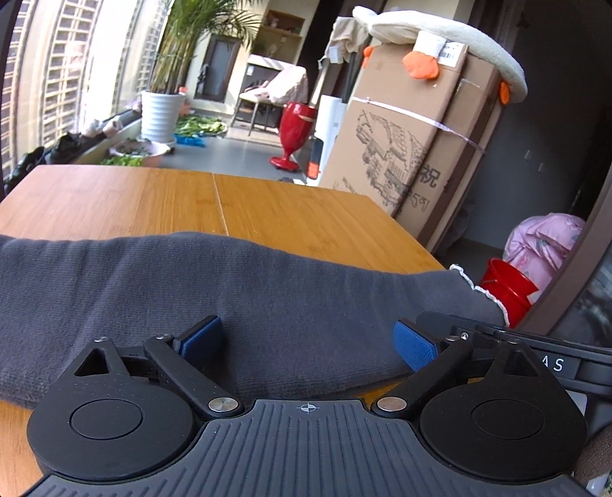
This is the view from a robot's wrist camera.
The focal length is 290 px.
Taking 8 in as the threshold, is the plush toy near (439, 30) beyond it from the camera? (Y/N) Y
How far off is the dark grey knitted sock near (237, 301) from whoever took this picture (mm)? Roughly 172 mm from the viewpoint.
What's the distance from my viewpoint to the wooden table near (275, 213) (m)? Roughly 0.318 m.
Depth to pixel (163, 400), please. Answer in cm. Pixel (163, 400) sits about 5.7 cm away.
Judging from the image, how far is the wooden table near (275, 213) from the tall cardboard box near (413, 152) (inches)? I'd say 15.0 in.
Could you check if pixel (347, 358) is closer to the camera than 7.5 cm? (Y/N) N
